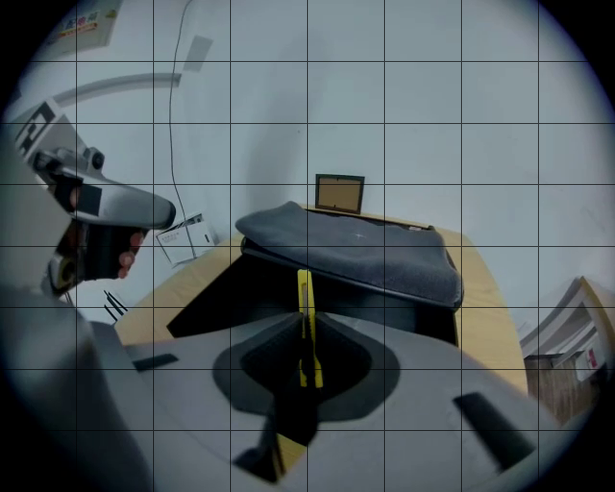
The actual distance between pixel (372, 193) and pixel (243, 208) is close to 578 mm.
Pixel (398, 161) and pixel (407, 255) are 321 mm apart.
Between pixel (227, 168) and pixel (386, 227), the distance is 732 mm.
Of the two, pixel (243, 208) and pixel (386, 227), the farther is pixel (243, 208).
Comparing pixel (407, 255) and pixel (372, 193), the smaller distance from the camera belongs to pixel (407, 255).
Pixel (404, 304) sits 113 mm from the camera.
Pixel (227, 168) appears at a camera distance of 601 mm.
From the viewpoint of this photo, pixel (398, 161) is 306 mm away.
